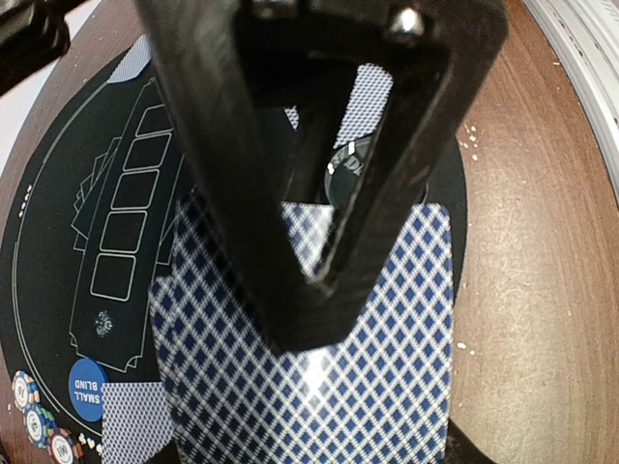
What's the depth of point column 498, row 309 in this frame?
Options: 156 millimeters | 332 millimeters | 1502 millimeters | 706 millimeters
156 millimeters
What depth does the camera see point column 208, row 233 at?
Options: 40 millimeters | 26 millimeters | 61 millimeters
61 millimeters
Which is at a greater distance from the camera, point column 107, row 243 or point column 219, row 55?
Options: point column 107, row 243 | point column 219, row 55
point column 107, row 243
Which lies at a shorter distance from the camera: point column 592, row 178 or point column 425, row 242?
Options: point column 592, row 178 | point column 425, row 242
point column 425, row 242
